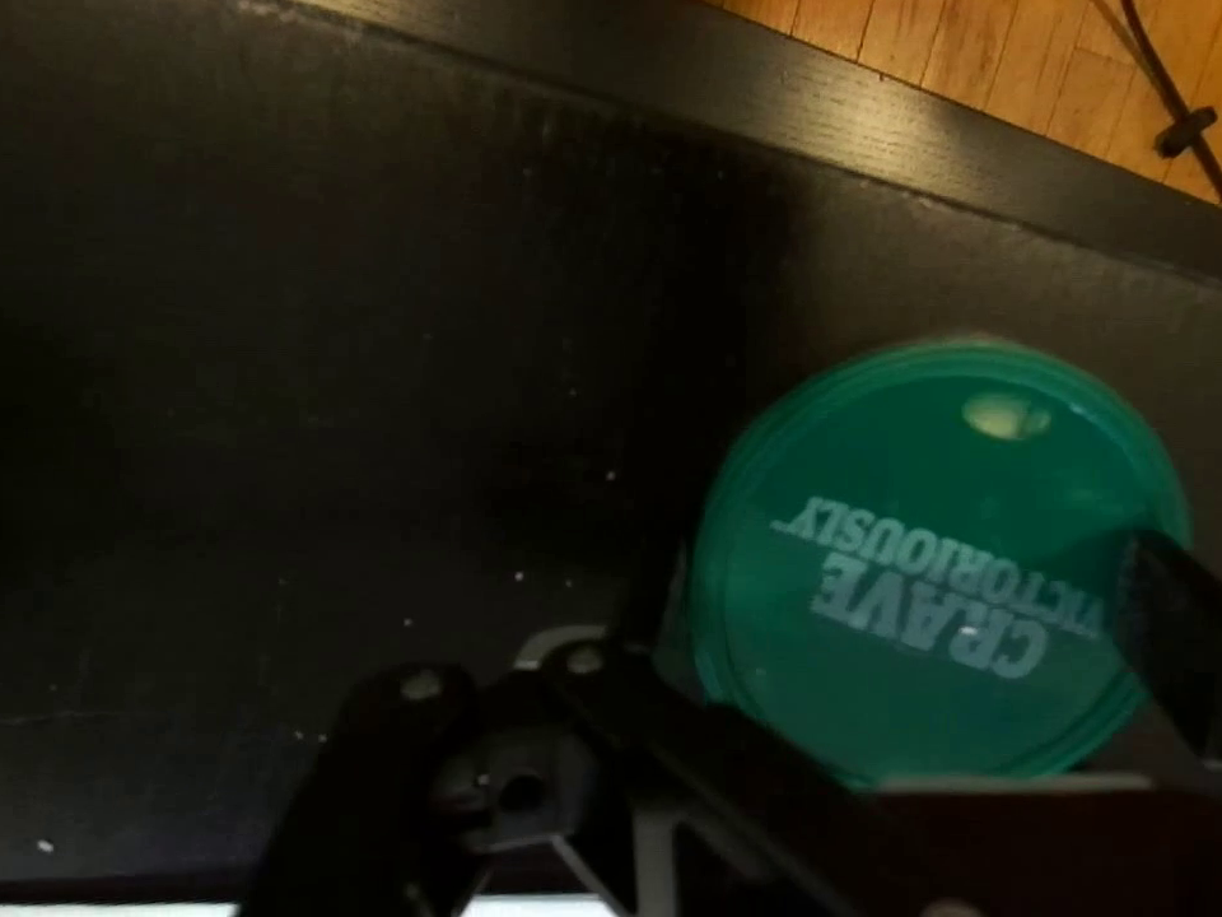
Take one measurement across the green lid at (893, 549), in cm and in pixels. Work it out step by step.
Real span ≈ 7.1 cm
Edges: (709, 495), (1108, 614)
Apparent span = √((1108 - 709)² + (614 - 495)²) = 416 px
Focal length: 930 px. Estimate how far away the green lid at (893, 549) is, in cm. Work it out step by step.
Depth = focal length · real span / apparent span = 930 · 7.1 / 416 = 15.9 cm
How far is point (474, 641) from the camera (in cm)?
16.4
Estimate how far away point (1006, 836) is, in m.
0.088
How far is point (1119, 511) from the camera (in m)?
0.151
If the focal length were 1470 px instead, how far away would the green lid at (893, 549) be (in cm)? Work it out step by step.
Depth = focal length · real span / apparent span = 1470 · 7.1 / 416 = 25.1 cm
